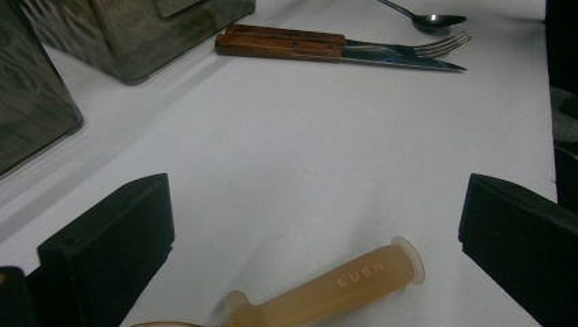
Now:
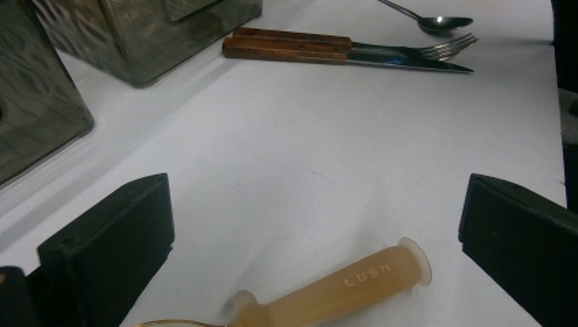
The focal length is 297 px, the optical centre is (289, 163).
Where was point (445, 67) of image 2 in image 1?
[438, 65]
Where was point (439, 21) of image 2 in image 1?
[433, 19]
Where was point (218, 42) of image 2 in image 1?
[210, 39]
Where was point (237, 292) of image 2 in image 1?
[230, 292]
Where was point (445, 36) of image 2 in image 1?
[438, 34]
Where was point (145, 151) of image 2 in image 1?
[136, 150]
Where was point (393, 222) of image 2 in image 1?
[386, 221]
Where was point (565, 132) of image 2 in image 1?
[555, 131]
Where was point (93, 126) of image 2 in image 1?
[82, 123]
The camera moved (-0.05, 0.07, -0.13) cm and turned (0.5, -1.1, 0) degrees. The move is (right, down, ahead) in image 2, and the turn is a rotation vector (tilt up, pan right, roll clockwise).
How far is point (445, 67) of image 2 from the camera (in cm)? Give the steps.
Match in image 1: (438, 65)
Lens distortion: small
Corrected for the turn = (438, 65) rotated by (-0.5, 1.1, 0) degrees = (445, 67)
Shift in x = 445 - 445 = 0 px, too small to triangulate
Depth ~ 24.4 cm
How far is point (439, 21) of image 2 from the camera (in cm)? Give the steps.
Match in image 1: (433, 19)
Lens distortion: small
Corrected for the turn = (433, 19) rotated by (-0.5, 1.1, 0) degrees = (439, 21)
Shift in x = 439 - 439 = 0 px, too small to triangulate
Depth ~ 27.9 cm
